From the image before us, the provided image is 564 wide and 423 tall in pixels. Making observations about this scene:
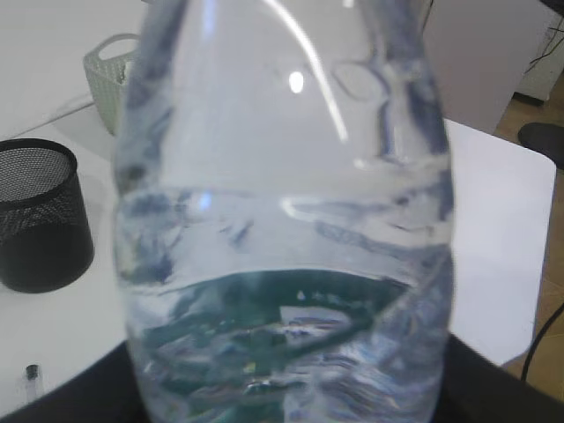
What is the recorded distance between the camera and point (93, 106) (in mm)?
599

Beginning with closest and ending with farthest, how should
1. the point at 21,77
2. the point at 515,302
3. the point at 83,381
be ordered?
the point at 83,381 < the point at 515,302 < the point at 21,77

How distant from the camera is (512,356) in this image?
0.39 m

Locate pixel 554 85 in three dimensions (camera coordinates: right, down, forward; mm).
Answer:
(1755, -719, 2819)

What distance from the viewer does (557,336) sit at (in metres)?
1.38

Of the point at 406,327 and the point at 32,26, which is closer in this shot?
the point at 406,327

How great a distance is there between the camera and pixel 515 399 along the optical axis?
0.07 metres

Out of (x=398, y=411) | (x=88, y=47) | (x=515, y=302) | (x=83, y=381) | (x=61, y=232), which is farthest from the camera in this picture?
(x=88, y=47)

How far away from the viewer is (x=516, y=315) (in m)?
0.43

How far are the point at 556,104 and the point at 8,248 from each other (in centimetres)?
314.9

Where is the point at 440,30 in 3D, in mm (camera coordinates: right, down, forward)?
(532, -563, 1473)

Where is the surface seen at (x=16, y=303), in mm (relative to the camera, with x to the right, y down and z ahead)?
(-219, 87, 360)

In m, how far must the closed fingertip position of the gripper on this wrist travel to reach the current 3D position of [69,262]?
0.31

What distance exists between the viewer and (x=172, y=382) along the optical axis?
0.283 ft

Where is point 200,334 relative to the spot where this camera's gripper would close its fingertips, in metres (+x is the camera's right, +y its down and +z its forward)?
(-0.022, 0.002, -0.013)

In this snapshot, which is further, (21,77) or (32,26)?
(32,26)

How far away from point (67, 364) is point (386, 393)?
0.986ft

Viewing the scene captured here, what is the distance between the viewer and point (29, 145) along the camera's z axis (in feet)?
1.18

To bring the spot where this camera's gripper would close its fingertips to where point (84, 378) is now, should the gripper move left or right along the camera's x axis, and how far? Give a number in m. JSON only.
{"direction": "left", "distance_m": 0.036}

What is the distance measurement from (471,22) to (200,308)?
1.58 meters

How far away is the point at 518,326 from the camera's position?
16.40 inches

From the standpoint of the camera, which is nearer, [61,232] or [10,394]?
[10,394]

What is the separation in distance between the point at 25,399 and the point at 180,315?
0.28m

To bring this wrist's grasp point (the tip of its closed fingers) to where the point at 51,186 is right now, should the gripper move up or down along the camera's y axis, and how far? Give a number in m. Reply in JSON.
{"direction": "up", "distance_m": 0.042}

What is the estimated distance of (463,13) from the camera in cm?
141.7

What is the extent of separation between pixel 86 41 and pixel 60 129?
0.27 meters

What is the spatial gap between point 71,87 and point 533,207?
2.146 feet
